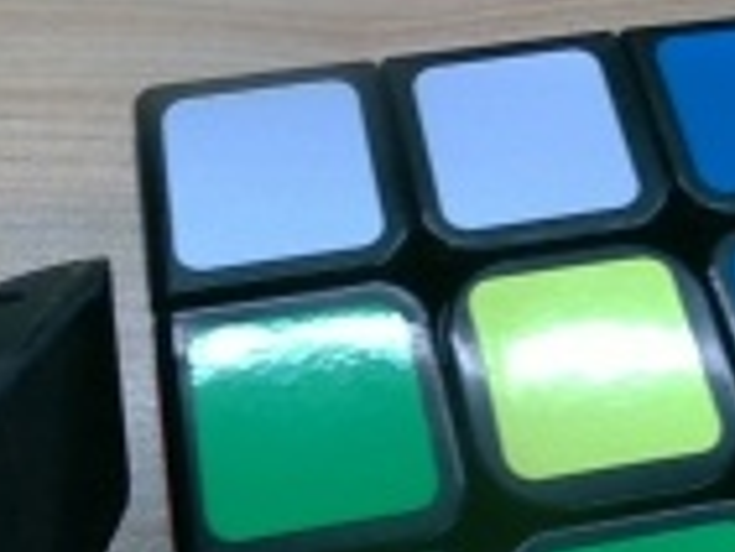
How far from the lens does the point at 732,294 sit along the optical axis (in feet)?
0.222

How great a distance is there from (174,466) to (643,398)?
2.7 cm

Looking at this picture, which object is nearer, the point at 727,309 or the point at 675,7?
the point at 727,309

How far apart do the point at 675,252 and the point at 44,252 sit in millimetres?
93

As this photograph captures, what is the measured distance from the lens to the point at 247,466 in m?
0.064

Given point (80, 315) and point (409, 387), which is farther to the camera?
point (80, 315)

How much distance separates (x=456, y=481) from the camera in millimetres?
62

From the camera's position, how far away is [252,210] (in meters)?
0.070

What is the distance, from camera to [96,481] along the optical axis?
0.091m

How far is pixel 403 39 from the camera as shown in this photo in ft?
0.517

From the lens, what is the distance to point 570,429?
64 millimetres

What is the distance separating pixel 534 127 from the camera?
2.86 inches

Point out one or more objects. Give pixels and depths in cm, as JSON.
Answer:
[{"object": "scrambled colour cube", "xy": [581, 398], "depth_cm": 6.4}]

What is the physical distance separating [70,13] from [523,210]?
0.353 feet

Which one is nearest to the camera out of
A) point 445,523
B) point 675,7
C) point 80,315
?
point 445,523

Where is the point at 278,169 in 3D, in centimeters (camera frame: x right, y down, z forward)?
(-0.5, -0.7, 7.1)

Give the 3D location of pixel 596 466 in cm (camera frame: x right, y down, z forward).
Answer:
(1.3, 1.1, 6.3)
